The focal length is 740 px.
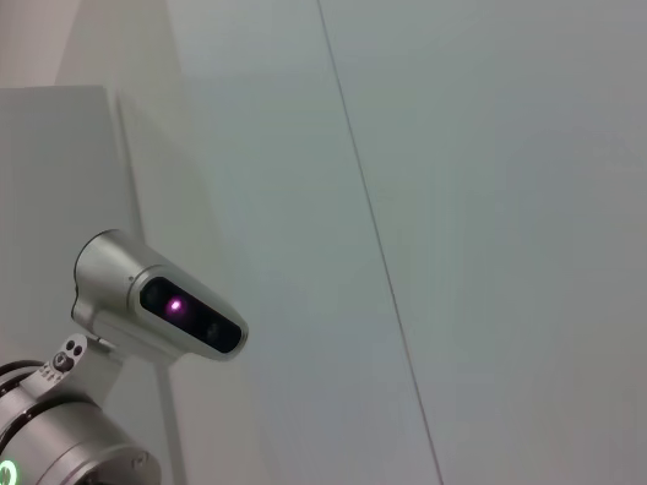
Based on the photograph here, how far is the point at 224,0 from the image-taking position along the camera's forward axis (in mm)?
849

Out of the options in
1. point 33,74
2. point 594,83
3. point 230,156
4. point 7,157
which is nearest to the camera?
point 594,83

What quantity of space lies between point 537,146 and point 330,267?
0.916ft

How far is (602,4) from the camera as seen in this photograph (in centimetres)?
43.3

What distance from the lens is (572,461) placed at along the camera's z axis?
49.4 centimetres

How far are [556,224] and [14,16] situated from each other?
185.3cm

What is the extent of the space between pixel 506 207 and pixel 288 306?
1.125 ft

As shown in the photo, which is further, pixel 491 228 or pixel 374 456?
pixel 374 456

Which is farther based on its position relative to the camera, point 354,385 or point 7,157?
point 7,157

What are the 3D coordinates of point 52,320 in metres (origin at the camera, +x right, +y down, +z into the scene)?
(-0.448, 0.128, 1.255)

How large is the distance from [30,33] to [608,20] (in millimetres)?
1669

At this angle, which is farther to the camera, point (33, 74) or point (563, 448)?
point (33, 74)

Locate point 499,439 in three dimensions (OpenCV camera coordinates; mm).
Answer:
(129, 144, 545)

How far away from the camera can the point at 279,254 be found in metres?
0.80

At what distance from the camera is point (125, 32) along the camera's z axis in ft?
3.89

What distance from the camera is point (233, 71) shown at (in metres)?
0.85

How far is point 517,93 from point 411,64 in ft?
0.36

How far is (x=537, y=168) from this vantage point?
0.49 meters

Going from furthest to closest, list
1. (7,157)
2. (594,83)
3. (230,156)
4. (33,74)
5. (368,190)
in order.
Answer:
(33,74) → (7,157) → (230,156) → (368,190) → (594,83)

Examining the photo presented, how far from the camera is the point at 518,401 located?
52.6cm

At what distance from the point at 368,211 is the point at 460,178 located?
4.80 inches

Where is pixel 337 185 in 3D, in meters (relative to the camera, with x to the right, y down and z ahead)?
(0.013, -0.053, 0.687)

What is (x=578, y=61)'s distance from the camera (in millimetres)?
451
